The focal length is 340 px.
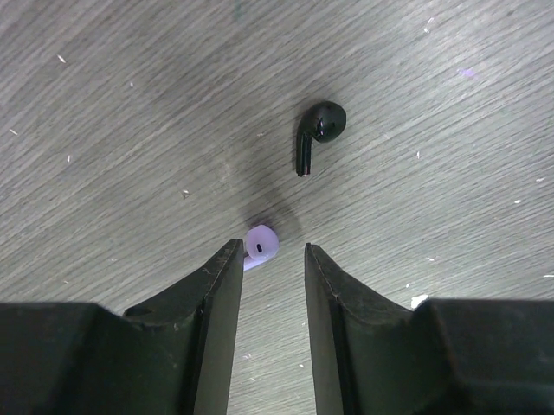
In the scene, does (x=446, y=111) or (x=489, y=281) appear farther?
(x=489, y=281)

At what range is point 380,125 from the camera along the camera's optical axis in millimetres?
134

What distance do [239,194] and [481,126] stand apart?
10.3cm

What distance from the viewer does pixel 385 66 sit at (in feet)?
0.41

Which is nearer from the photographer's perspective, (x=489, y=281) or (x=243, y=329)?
(x=489, y=281)

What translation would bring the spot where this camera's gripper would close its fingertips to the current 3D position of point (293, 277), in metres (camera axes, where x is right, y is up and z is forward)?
(0.010, -0.019, 0.026)

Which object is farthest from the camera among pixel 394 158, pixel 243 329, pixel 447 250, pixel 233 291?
pixel 243 329

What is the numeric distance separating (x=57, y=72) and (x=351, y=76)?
0.377ft

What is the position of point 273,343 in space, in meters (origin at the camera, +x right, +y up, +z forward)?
(-0.002, -0.080, 0.201)

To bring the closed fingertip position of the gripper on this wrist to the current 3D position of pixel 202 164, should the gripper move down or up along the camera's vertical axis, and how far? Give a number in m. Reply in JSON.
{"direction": "up", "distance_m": 0.036}

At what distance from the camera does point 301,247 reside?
16.6cm

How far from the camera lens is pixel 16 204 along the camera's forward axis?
0.542 ft

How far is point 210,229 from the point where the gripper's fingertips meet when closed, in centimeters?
3.4

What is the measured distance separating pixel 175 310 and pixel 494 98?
13.3 cm

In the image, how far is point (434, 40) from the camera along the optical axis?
0.388 ft

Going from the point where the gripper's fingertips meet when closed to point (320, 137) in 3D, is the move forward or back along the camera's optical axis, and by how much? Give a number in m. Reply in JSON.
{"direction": "back", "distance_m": 0.021}

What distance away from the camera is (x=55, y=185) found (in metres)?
0.16

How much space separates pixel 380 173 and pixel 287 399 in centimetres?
16.9

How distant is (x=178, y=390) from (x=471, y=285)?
158mm

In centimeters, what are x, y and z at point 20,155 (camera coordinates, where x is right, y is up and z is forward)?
(-11.6, 2.4, 15.2)

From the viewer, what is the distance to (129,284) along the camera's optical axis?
0.19m

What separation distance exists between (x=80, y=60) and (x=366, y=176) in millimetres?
124

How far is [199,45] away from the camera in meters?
0.12

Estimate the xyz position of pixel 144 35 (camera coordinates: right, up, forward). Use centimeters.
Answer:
(-4.9, 6.4, 12.4)

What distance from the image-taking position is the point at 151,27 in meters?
0.12

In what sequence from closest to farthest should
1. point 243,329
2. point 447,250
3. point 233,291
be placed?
point 233,291 < point 447,250 < point 243,329

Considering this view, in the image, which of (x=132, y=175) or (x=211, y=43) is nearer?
(x=211, y=43)
